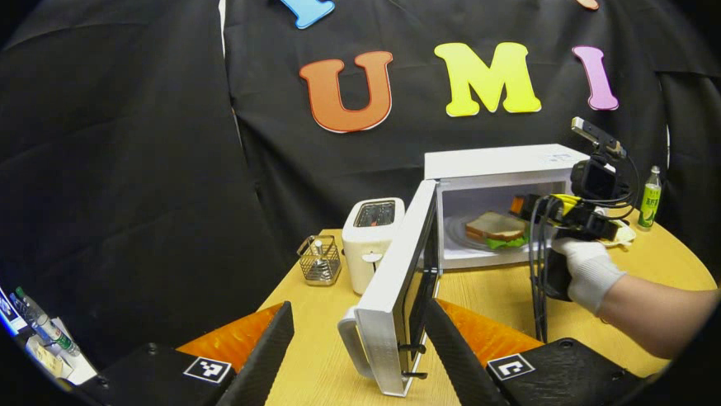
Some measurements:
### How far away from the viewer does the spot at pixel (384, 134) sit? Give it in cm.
80.7 cm

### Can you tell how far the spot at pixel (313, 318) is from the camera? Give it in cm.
45.7 cm

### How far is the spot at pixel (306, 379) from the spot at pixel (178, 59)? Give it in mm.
1002 mm

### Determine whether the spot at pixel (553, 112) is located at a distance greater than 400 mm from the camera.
Yes

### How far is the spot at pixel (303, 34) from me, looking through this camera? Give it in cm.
72.2 cm

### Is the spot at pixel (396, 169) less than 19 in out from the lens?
No

